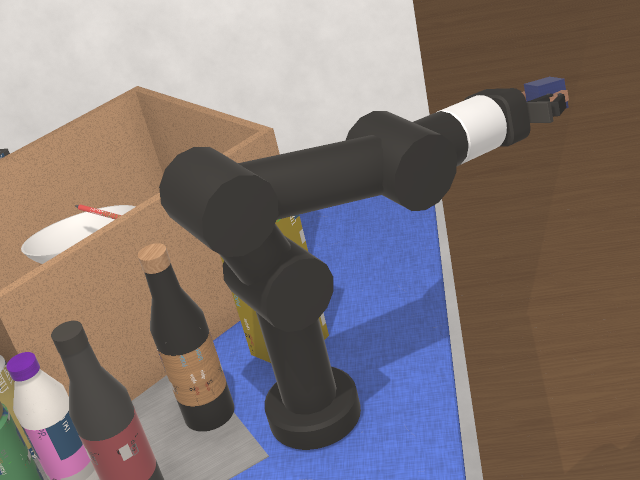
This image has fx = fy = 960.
1. what is distance of the spot at 52,417 to the camera
[millimeters]
That's 983mm.
2. How far does the bottle seen at 185,346 lie from the point of view of this shot? [millimeters]
Approximately 1016mm.
3. What's the depth to the spot at 213,323? [millimeters]
1211mm.
4. Give me the depth of the spot at 246,243. [millimeters]
I'd estimate 870mm.
5. what depth is the spot at 146,332 at
[millimeters]
Roughly 1138mm from the viewpoint.
6. What's the z-distance of the spot at 3,211 from the camera? [millimeters]
About 1281mm.
